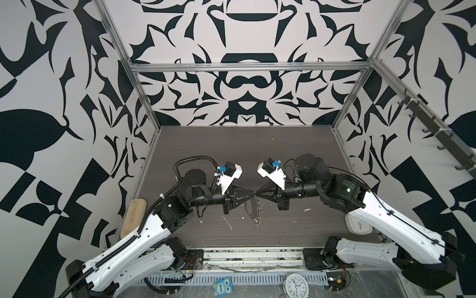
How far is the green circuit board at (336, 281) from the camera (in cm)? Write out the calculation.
Edges: (327, 281), (346, 281)
Real span ≈ 6.9 cm
Span in the image = 346 − 327 = 19 px
Focal length ≈ 190 px
Distance from the camera = focal length × real span ÷ span in the image = 190 × 6.9 ÷ 19 = 69.0 cm
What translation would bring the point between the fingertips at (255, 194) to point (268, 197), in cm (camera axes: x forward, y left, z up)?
-1.9, -3.8, -0.4
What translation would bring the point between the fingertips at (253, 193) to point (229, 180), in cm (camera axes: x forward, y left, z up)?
-6.4, 7.4, 5.2
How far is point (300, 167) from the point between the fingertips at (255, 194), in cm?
19.4
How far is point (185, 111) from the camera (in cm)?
117.3
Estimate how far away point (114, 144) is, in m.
0.863
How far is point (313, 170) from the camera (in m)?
0.456
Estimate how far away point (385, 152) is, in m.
0.861
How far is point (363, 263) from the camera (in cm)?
57.4
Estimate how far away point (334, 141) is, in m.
1.191
